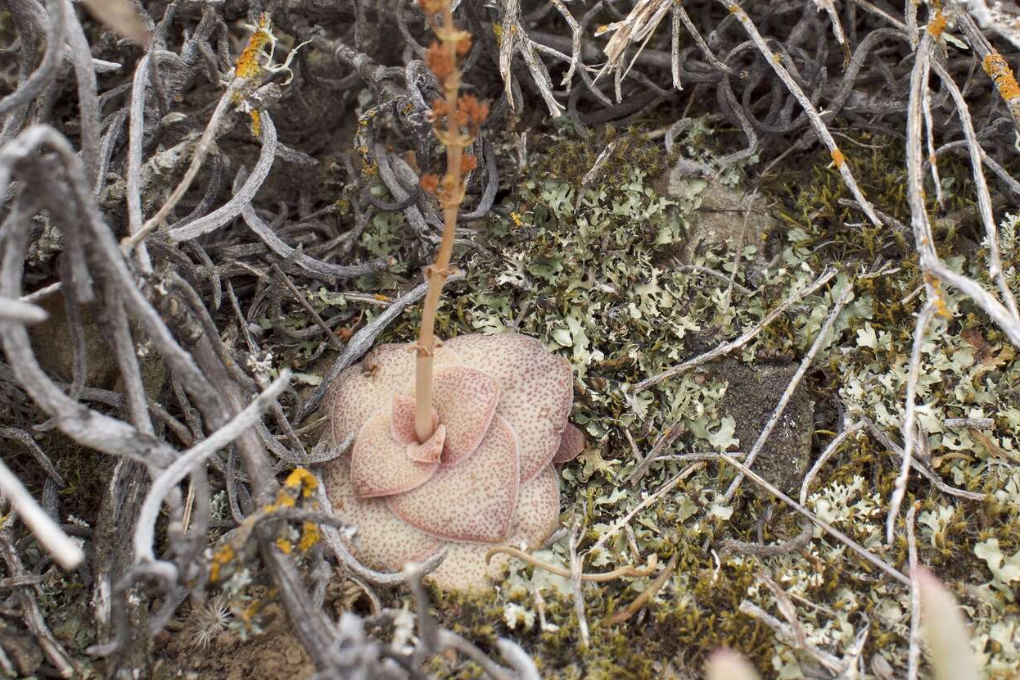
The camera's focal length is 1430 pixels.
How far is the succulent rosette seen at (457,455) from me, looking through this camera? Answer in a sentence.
It's roughly 253 mm from the lens.
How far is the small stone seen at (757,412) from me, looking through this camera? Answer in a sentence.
It's roughly 267 mm from the lens.
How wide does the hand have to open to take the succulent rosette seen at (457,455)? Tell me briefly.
43 mm, roughly.
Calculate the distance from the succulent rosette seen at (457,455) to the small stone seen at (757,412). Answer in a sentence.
It's about 57 mm.
